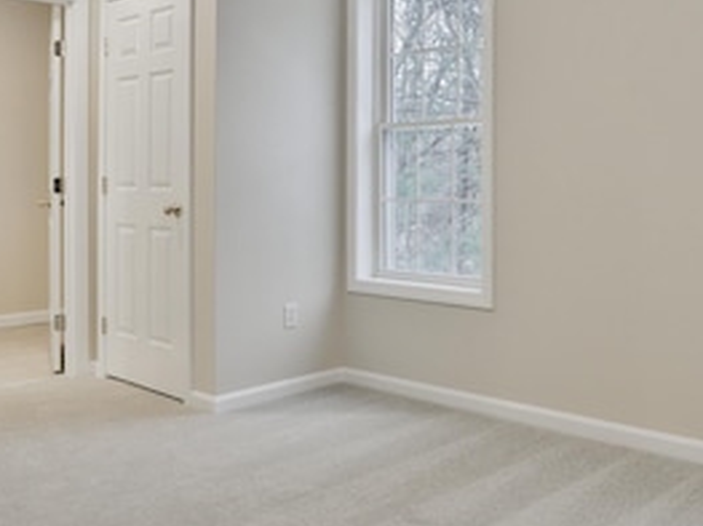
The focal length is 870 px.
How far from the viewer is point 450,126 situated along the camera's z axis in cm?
422

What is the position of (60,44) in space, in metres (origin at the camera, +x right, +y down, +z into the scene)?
(-1.54, -1.22, 5.09)

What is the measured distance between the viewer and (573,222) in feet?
11.7

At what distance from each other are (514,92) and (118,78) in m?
2.23

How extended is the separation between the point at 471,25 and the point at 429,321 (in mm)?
1465

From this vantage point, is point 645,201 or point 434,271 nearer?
point 645,201

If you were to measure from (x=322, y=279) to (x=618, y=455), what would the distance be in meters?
1.92

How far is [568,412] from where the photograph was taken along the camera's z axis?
3.65m

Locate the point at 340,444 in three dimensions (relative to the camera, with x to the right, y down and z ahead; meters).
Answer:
(-0.02, 0.73, 3.71)

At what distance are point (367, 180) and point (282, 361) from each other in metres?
1.02

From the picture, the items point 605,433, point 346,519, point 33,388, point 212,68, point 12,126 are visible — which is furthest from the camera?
point 12,126

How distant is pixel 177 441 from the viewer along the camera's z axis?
12.8ft

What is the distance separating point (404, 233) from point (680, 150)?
5.82ft

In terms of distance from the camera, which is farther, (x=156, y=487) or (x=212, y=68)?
(x=212, y=68)

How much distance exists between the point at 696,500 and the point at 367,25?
9.54 ft

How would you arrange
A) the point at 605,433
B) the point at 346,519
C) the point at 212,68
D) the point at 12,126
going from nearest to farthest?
the point at 346,519, the point at 605,433, the point at 212,68, the point at 12,126

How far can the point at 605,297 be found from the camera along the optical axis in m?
3.47

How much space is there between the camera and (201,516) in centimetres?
303

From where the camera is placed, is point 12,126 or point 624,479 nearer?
point 624,479

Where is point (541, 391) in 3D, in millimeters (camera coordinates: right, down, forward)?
(835, 561, 3764)

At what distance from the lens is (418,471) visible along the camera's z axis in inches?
131

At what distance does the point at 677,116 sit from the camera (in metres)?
3.13

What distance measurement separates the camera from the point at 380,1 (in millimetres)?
4568
